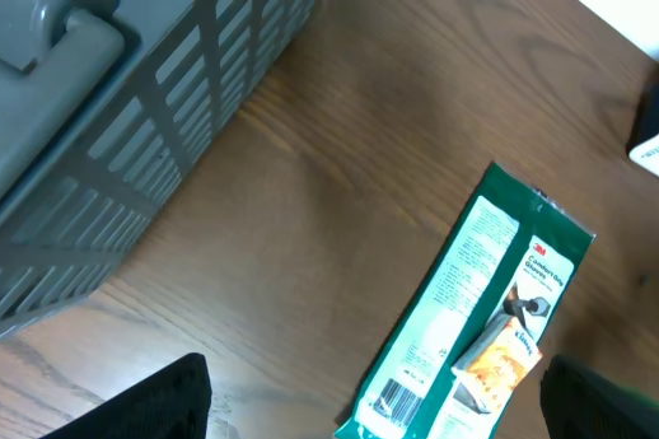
[request] Suppose the barcode is pushed on its left side, camera view. Does it slide toward the green packet at x=515, y=247?
[reply] Yes.
[request] If you packed items into a bag while scanning the picture left to right, would the green packet at x=515, y=247 go in after the barcode?
[reply] Yes.
[request] If the items were listed from top to bottom as they appear in the image, would the barcode come after the green packet at x=515, y=247?
[reply] Yes.
